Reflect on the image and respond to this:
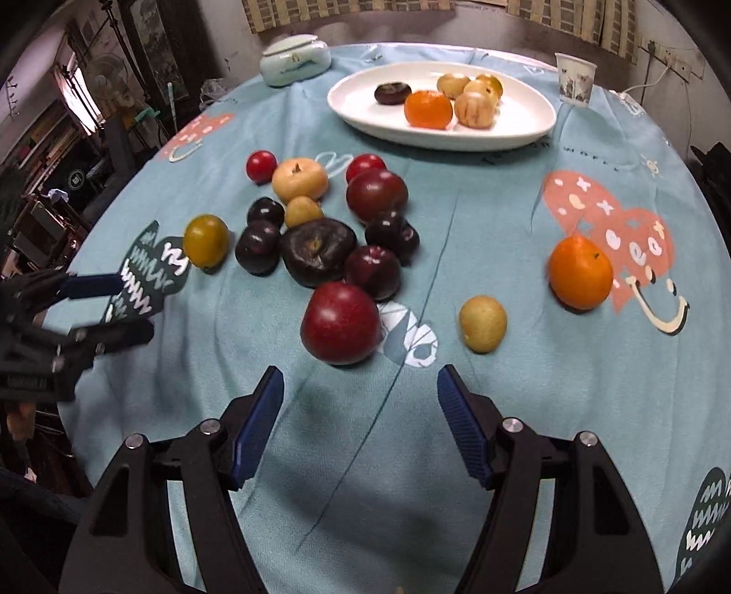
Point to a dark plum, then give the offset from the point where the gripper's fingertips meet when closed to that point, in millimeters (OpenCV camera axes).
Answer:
(392, 93), offset (34, -268, 126)

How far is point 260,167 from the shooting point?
0.22m

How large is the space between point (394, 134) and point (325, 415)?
206 mm

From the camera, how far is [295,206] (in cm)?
18.3

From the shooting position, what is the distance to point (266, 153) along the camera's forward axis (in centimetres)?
22.4

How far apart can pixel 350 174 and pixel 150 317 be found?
0.20m

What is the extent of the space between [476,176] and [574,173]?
109 millimetres

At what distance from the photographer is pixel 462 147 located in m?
0.19

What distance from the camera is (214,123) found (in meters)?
0.35

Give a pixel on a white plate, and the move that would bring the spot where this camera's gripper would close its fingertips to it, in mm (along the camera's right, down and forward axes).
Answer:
(525,123), offset (175, -225, 92)

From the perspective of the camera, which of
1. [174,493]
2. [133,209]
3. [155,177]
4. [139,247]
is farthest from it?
[155,177]

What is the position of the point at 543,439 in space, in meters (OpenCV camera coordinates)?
(0.059, 0.046, 0.068)

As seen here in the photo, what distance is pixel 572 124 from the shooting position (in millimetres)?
229

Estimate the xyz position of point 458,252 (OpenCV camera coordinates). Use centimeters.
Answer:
(6.1, -2.9, 16.8)

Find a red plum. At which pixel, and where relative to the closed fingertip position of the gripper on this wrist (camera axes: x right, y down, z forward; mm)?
[340,322], offset (-10, -26, -8)

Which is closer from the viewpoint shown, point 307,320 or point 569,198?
point 307,320

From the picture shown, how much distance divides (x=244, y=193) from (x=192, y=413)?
19.5 centimetres

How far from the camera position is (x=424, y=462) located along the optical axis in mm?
116

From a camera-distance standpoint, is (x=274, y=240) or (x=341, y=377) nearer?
(x=341, y=377)

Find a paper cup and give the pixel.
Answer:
(574, 78)

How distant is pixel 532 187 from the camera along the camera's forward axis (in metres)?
0.18

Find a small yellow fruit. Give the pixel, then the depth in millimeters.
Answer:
[483,323], 125 millimeters
